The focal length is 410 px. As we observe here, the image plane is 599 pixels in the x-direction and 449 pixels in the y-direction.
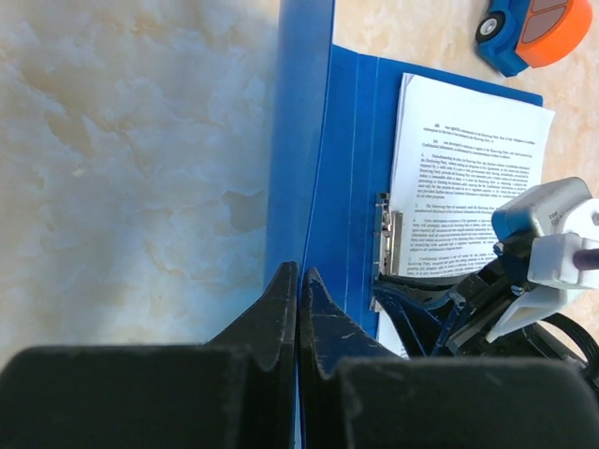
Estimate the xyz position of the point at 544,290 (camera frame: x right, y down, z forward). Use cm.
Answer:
(12.7, 3.4, 20.9)

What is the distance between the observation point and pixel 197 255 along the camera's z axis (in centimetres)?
25.6

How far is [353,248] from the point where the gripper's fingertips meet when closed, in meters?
0.159

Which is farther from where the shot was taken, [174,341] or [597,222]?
[174,341]

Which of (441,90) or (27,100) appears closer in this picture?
(27,100)

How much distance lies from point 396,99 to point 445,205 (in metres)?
0.108

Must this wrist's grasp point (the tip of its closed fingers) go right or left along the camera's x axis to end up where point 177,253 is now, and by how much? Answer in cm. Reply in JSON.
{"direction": "left", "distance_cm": 7.5}

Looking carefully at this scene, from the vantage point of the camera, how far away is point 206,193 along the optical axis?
0.833 ft

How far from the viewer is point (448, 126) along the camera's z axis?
36.0 centimetres

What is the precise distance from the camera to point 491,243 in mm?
408

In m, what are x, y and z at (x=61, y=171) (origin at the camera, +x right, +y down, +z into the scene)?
(-0.125, -0.028, 0.210)

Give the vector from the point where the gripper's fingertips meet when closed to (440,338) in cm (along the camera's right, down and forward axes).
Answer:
(8.4, 4.8, 8.8)

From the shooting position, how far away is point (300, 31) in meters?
0.228

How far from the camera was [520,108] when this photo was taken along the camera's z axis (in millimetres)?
414

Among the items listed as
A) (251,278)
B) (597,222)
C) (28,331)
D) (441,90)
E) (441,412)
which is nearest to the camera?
(441,412)

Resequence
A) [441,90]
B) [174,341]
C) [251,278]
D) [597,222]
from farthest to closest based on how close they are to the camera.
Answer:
1. [441,90]
2. [251,278]
3. [174,341]
4. [597,222]

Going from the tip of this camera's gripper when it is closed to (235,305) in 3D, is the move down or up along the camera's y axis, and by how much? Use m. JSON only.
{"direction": "down", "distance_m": 0.036}

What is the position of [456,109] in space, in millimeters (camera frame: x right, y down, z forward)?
(141, -103, 362)

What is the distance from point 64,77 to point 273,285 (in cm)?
17.0

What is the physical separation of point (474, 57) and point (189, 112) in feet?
0.907

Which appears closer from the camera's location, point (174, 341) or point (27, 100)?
point (27, 100)

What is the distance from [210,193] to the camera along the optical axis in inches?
10.04

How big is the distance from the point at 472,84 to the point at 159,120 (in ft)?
0.943

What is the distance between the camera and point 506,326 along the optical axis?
0.228 m

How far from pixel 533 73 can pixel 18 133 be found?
1.528ft

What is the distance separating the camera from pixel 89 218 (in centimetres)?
22.0

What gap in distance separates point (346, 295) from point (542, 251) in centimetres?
15.4
